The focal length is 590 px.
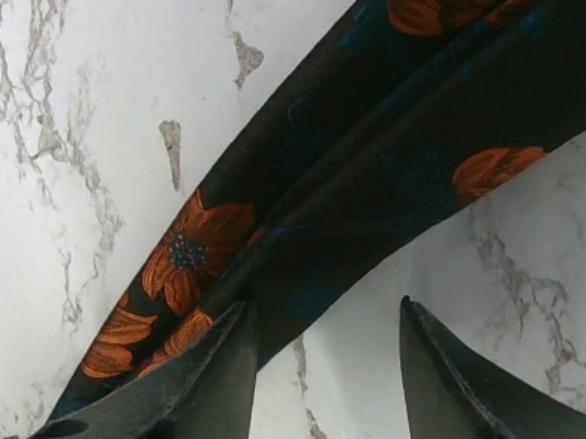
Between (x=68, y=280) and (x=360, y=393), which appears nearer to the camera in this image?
(x=360, y=393)

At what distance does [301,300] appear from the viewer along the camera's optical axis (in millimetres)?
157

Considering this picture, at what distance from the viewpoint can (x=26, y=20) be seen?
195mm

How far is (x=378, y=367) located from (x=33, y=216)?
13.0cm

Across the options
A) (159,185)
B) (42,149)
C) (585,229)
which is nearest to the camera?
(585,229)

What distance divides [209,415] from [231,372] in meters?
0.019

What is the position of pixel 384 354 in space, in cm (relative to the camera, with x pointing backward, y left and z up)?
(-15.6, -2.5, -3.6)

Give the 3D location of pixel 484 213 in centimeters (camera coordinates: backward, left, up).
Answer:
(-13.8, -4.6, 0.1)

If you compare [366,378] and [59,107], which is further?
[59,107]

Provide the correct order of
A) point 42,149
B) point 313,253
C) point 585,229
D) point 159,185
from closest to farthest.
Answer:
point 585,229 → point 313,253 → point 159,185 → point 42,149

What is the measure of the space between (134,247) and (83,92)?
5.1 centimetres

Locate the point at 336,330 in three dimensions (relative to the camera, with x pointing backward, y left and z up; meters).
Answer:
(-0.161, -0.012, -0.031)

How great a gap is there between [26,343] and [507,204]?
0.179 metres

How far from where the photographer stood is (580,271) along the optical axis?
0.130 metres

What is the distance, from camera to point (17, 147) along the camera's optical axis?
0.679 feet

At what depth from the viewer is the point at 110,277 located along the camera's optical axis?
0.646ft

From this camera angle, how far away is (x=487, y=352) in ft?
0.467

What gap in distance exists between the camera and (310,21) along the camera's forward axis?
0.494ft

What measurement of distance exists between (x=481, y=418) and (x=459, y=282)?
71 millimetres

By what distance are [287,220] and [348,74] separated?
0.041 meters

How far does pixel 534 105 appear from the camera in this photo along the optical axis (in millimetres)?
115

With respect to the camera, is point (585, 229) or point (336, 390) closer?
point (585, 229)

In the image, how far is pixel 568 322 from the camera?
0.434 feet
